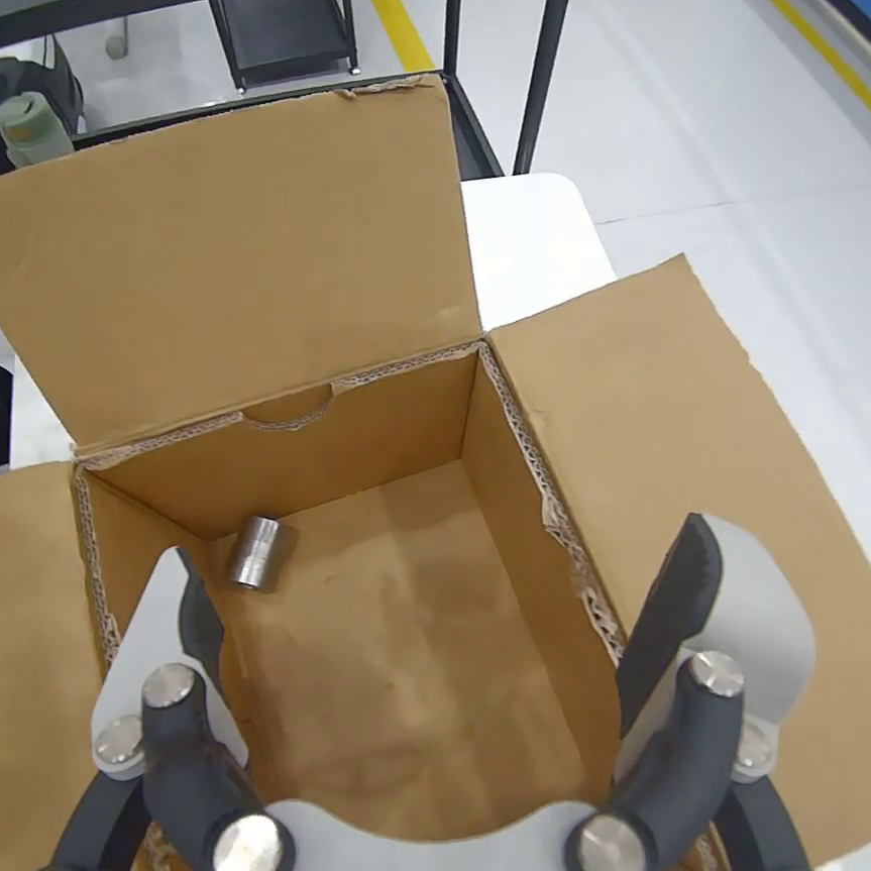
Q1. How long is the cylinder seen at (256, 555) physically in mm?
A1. Around 54 mm.

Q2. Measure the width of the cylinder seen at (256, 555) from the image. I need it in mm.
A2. Around 37 mm.

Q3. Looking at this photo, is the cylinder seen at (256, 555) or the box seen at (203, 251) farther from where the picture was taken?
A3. The cylinder.

